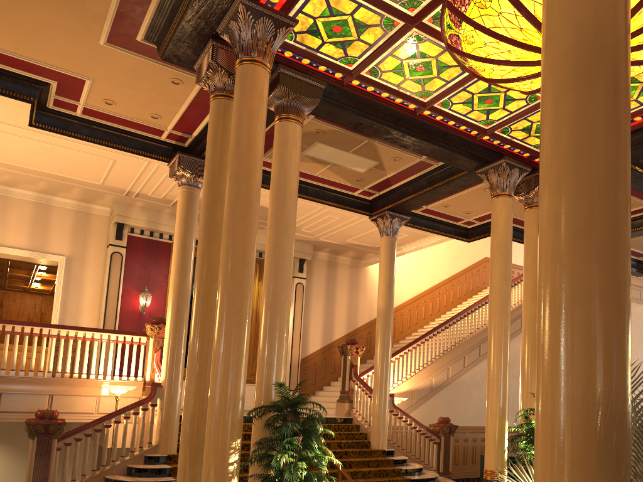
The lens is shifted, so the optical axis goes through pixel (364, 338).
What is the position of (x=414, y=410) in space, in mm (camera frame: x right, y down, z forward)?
(1262, 1771, 13434)

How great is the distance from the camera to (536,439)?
7.01 ft

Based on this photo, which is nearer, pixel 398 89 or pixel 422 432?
pixel 398 89

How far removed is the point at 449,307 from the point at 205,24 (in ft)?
47.7

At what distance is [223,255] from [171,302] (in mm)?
4005

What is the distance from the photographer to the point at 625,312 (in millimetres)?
2053

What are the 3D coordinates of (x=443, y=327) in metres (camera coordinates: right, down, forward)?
(2.02, -0.28, 14.04)

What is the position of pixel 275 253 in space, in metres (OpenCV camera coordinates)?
(-1.09, -1.02, 6.58)

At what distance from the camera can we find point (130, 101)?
8113 millimetres

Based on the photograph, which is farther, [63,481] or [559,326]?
[63,481]

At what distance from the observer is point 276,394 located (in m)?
6.42

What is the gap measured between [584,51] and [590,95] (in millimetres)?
189

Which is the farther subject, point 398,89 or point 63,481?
point 63,481

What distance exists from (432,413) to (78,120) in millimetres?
9722

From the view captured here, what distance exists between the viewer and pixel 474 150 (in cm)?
890

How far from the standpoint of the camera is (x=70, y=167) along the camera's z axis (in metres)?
10.9

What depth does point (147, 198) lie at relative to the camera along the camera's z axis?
40.9ft

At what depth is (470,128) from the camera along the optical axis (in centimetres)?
837

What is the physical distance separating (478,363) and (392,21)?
1002 cm

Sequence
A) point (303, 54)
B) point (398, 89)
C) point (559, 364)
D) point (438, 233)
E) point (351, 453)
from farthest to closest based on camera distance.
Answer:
point (438, 233) → point (351, 453) → point (398, 89) → point (303, 54) → point (559, 364)

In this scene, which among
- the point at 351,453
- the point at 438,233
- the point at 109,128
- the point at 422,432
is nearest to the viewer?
the point at 109,128

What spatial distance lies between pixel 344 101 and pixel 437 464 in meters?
7.87

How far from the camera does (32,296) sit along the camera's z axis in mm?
16908
